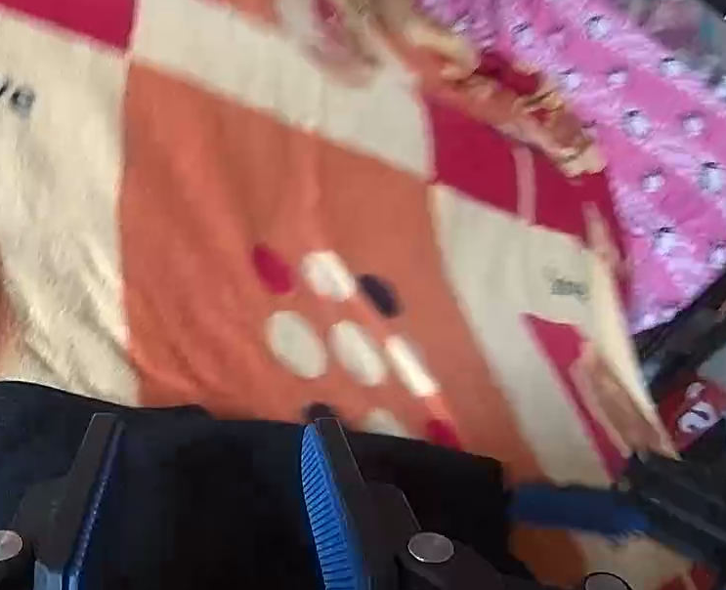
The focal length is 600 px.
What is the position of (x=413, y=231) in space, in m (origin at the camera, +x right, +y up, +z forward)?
(0.038, 0.046, 0.437)

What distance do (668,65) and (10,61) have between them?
1.114 meters

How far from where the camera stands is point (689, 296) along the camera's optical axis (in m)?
0.966

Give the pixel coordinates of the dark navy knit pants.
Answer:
(222, 533)

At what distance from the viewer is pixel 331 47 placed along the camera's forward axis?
775mm

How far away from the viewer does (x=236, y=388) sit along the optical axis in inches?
9.86

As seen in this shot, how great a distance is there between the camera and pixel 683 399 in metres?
1.727

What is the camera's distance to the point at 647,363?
5.745 feet

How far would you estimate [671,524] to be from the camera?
0.215m

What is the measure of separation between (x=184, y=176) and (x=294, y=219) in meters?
0.074

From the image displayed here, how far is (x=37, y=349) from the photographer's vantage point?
199 millimetres

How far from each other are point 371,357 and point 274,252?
78 millimetres

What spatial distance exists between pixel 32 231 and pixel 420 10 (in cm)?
104.2

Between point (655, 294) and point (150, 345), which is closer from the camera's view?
point (150, 345)

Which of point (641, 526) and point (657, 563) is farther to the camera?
point (657, 563)

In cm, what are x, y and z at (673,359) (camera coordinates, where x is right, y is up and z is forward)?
(99.8, -19.7, 172.0)

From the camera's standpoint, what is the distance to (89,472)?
0.088 m

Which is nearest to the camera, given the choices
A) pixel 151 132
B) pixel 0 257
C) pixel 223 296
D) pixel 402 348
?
pixel 0 257
